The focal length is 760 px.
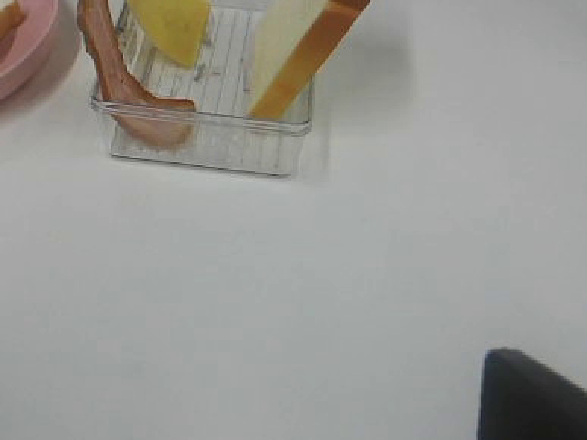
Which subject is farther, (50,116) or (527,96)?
(527,96)

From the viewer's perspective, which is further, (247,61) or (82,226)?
(247,61)

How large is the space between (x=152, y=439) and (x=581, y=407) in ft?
0.953

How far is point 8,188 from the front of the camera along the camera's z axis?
446mm

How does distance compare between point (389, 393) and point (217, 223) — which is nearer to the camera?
point (389, 393)

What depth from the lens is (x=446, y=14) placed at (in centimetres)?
60.3

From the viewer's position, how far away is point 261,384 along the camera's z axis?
1.264 ft

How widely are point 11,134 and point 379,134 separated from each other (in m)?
0.242

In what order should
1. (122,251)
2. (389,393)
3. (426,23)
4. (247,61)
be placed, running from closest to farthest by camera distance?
(389,393) → (122,251) → (247,61) → (426,23)

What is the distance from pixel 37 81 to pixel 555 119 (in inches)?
13.99

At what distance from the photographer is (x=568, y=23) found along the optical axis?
0.610m

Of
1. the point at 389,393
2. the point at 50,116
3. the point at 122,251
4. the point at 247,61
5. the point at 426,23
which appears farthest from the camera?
the point at 426,23

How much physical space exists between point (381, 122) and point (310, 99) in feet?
0.234

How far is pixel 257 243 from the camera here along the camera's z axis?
1.448 ft

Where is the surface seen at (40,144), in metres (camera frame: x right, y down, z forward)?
(-0.162, -0.048, 0.472)

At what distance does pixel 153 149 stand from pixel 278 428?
7.56 inches

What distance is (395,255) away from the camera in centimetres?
44.7

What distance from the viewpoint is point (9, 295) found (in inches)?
15.75

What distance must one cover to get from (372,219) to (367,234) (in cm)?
1.2

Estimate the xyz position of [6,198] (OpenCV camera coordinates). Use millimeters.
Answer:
(-172, -13, 442)

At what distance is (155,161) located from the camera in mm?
472

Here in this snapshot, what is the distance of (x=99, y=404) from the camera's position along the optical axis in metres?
0.367

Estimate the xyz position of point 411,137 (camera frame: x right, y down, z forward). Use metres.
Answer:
(0.078, -0.055, 0.512)
